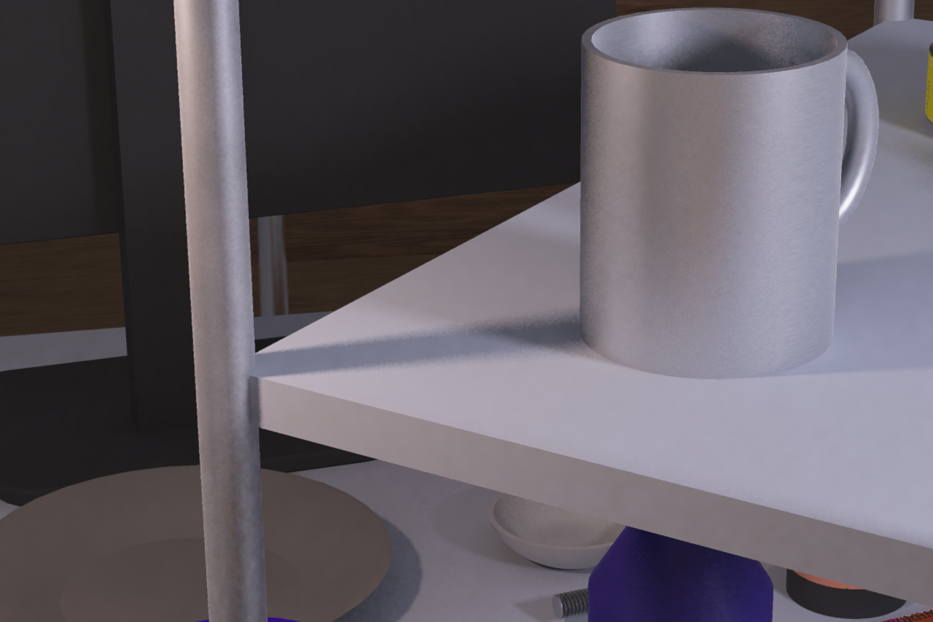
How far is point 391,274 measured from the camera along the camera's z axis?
11.021ft

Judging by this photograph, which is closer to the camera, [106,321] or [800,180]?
[800,180]

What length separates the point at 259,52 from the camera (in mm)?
1248

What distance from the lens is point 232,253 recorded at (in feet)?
2.277

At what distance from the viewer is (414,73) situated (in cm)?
127.9

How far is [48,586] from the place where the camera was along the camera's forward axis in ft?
3.672

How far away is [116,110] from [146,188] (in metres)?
0.044

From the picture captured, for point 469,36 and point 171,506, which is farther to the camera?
point 469,36

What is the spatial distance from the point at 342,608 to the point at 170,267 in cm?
26.1

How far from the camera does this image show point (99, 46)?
1.222 meters

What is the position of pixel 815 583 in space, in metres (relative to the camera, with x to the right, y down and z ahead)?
(0.156, 0.122, 1.062)

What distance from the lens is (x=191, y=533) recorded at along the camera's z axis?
1.173m

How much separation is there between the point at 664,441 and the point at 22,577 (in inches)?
20.99

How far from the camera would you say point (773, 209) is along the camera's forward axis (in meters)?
0.688

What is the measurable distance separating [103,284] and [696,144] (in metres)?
2.695

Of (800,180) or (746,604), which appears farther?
(746,604)

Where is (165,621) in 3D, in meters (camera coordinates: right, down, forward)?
(-0.139, 0.143, 1.091)
